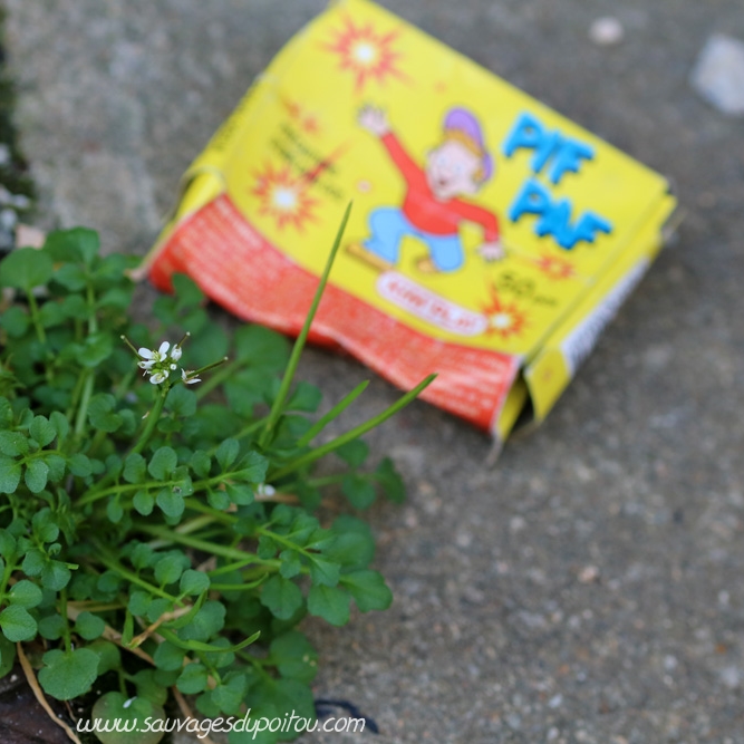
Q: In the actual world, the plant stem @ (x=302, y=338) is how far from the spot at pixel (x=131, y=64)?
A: 3.3 inches.
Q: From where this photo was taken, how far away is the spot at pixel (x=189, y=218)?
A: 9.7 inches.
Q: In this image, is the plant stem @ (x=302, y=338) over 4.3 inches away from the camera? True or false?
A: True.
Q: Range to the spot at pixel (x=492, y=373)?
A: 9.7 inches.
